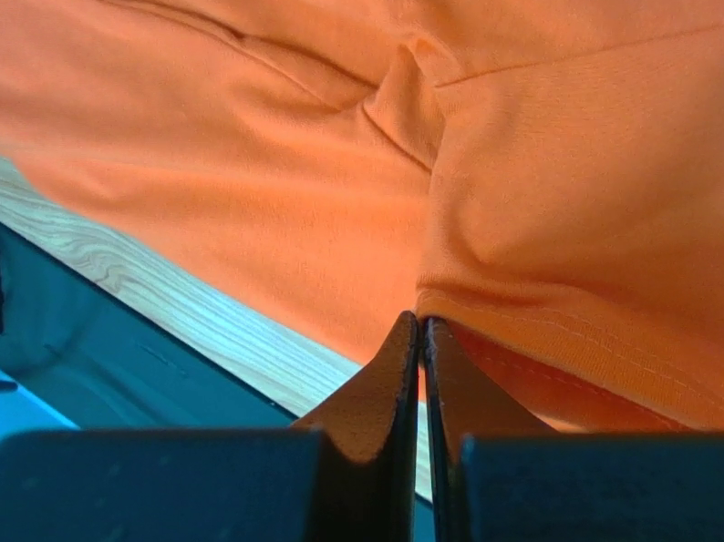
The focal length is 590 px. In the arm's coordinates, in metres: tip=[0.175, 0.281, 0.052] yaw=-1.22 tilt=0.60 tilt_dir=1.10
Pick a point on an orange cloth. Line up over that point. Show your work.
Orange cloth: pixel (636, 137)
Where the gripper would land: (451, 288)
Error right in the image ≈ 0.041 m
Error up in the image ≈ 0.042 m
Image right, in the arm's axes = (cos(yaw), sin(yaw)) = (cos(-1.22), sin(-1.22)) = (0.344, -0.939)
Image up, in the arm's axes = (-sin(yaw), cos(yaw)) = (0.939, 0.344)
Move = error right × image right + error up × image up = 0.041 × (0.344, -0.939) + 0.042 × (0.939, 0.344) = (0.054, -0.024) m
New position = tip + move = (0.175, 0.281) + (0.054, -0.024) = (0.229, 0.257) m
Distance to move = √(0.054² + (-0.024)²) = 0.059 m
Lined up before the move (within 0.02 m)? 0.059 ≥ 0.02, so no
